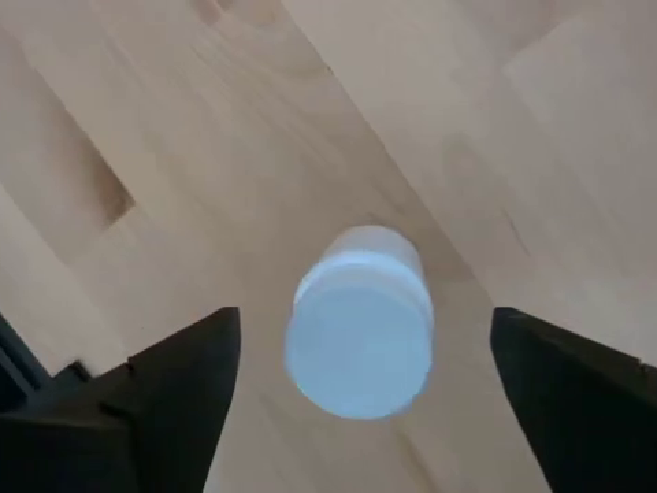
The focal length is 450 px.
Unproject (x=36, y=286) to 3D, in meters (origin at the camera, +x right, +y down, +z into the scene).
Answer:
(-0.131, 0.018, 0.194)

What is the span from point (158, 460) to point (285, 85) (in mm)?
134

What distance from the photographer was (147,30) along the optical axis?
164 mm

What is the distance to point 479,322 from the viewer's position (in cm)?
17.3

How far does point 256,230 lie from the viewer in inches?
6.94

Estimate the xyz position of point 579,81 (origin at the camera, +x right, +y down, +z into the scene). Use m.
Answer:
(0.085, -0.056, 0.151)

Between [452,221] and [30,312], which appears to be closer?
[452,221]

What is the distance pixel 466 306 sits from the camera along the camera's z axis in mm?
173

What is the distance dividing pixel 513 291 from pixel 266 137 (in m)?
0.111

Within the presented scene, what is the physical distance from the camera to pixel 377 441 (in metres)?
0.191

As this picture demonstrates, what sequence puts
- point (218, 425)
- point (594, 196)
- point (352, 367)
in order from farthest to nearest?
point (594, 196) > point (352, 367) > point (218, 425)

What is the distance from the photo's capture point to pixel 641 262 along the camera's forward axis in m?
0.161

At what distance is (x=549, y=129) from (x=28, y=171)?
0.206 m

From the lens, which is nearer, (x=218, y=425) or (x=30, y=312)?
(x=218, y=425)

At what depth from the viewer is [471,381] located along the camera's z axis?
0.179 m

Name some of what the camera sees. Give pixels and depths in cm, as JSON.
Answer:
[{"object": "pill bottle", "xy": [362, 325], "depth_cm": 10.8}]

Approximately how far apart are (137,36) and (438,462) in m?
0.211

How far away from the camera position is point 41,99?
6.87 inches
